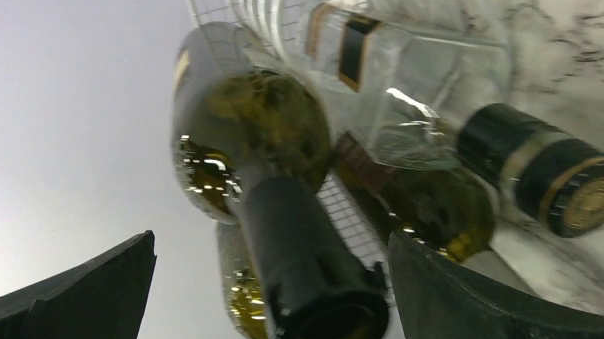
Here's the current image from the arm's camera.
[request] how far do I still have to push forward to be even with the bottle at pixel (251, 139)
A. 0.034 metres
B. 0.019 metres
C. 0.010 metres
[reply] A
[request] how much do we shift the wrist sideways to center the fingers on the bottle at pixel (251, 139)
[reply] left 0.008 metres
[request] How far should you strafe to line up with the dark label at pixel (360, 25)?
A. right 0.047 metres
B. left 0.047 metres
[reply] A
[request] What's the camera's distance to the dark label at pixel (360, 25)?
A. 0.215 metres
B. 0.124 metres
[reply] A
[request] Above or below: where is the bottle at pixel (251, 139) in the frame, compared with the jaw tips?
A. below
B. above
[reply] B
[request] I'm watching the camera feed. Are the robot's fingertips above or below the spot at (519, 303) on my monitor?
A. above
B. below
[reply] A
